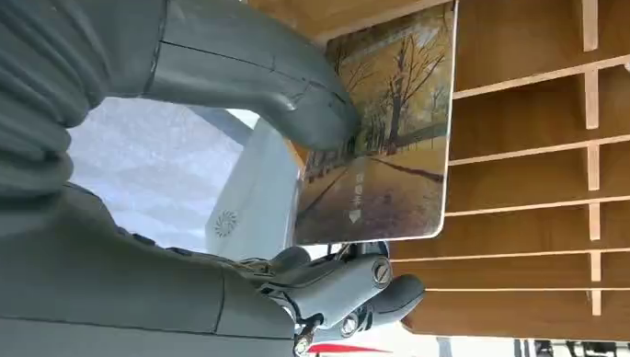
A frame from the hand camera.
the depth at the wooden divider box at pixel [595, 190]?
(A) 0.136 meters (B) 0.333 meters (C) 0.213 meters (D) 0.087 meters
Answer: A
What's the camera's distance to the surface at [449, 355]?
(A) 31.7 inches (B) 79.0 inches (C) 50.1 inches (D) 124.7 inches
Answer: D
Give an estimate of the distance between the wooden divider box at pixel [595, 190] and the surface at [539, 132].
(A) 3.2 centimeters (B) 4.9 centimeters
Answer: A
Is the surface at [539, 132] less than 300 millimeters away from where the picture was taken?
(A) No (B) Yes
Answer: B
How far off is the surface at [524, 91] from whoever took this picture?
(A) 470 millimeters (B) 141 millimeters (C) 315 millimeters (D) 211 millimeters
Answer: B
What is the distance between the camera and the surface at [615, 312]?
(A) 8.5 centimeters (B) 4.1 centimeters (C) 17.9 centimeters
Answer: C
